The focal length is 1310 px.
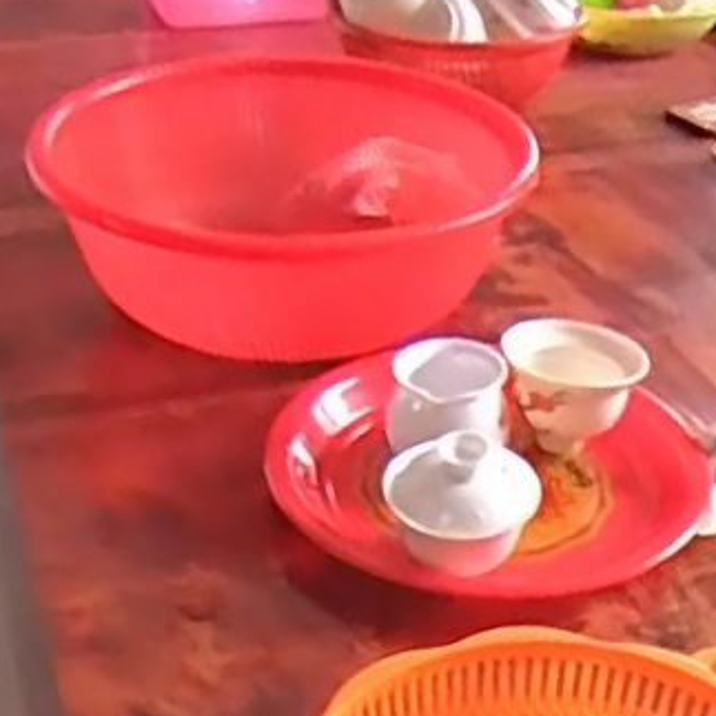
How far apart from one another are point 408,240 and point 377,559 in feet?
0.774

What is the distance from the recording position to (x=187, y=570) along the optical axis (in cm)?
73.6

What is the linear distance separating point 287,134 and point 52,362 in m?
0.326

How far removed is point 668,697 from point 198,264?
48.5cm

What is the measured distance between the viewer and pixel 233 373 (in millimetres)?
921

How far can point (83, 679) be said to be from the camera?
2.122 ft

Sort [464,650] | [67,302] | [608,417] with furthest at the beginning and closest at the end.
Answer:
1. [67,302]
2. [608,417]
3. [464,650]

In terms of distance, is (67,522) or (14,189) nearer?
(67,522)

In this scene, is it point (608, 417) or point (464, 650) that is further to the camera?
point (608, 417)

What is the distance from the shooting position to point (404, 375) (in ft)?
2.590

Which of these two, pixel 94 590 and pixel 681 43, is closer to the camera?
pixel 94 590

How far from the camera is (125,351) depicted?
0.974 metres

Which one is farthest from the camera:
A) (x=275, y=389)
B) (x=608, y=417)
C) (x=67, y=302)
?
(x=67, y=302)

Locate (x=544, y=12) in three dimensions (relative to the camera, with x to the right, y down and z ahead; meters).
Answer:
(0.180, -0.330, 1.290)

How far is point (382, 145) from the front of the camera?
115.8cm

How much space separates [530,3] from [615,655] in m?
0.880

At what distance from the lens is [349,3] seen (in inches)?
52.03

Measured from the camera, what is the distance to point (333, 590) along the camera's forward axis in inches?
27.89

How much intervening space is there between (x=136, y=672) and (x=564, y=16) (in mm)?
861

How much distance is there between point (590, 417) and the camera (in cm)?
79.4

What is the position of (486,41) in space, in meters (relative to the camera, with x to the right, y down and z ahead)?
(0.122, -0.295, 1.261)

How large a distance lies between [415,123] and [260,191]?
5.89 inches

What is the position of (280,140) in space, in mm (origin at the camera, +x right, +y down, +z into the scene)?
(-65, -183, 1151)
